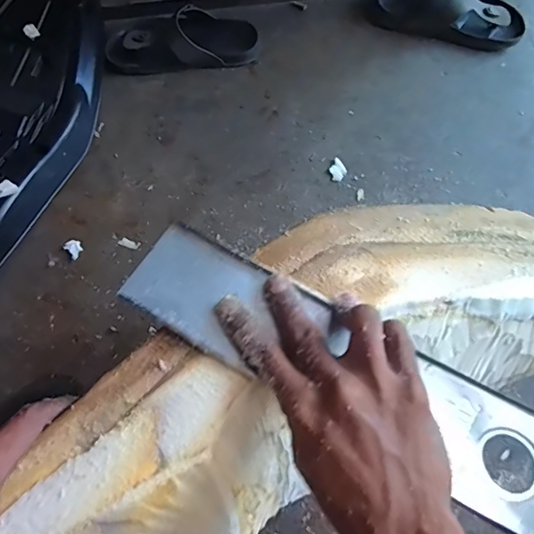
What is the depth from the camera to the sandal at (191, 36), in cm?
82.5
